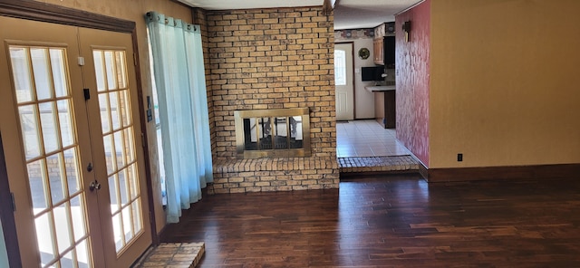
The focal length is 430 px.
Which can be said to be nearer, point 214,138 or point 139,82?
point 139,82

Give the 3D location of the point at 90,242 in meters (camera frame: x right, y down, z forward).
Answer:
(-1.26, 0.68, 2.71)

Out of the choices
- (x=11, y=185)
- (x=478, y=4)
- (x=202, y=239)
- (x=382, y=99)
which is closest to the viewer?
(x=11, y=185)

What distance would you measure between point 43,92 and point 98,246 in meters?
1.08

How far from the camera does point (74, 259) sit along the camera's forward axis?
2555 millimetres

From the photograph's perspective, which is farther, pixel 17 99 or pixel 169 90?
pixel 169 90

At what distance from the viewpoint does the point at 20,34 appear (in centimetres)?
213

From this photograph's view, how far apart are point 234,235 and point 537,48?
4240 millimetres

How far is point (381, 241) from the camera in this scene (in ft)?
12.5

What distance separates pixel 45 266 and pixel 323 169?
3.58 m

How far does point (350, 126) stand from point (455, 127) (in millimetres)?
4001

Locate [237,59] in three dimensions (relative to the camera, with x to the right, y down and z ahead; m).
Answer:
(-0.67, -0.96, 5.50)

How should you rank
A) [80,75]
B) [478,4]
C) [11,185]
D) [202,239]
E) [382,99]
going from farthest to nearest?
1. [382,99]
2. [478,4]
3. [202,239]
4. [80,75]
5. [11,185]

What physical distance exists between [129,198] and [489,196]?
12.7 feet

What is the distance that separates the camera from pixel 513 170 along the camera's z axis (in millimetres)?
5473

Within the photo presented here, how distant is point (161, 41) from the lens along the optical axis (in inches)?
146

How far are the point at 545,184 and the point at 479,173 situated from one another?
741 mm

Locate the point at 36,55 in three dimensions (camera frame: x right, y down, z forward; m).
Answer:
(-1.34, -0.41, 2.27)

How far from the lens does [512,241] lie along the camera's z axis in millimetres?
3719

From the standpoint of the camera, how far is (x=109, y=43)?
300 centimetres

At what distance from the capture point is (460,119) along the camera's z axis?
538 centimetres

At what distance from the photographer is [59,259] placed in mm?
2404
